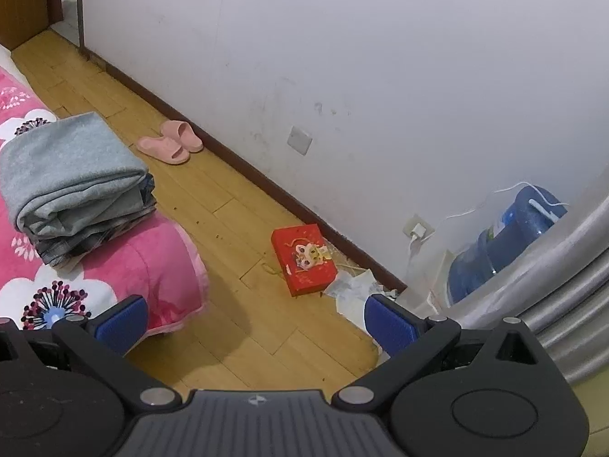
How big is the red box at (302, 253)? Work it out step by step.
Real size ≈ 26.3 cm
Edge pixels: (293, 226), (317, 291)
Size in the image = sqrt((317 - 293)^2 + (291 - 226)^2) = 69 px
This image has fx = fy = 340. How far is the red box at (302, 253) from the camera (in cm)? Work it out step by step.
Depth = focal length * real size / size in the image = 340 * 26.3 / 69 = 129.6 cm
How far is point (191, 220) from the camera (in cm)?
130.7
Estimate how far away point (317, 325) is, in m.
1.136
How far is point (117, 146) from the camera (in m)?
0.573
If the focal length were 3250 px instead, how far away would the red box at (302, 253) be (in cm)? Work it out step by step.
Depth = focal length * real size / size in the image = 3250 * 26.3 / 69 = 1238.8 cm
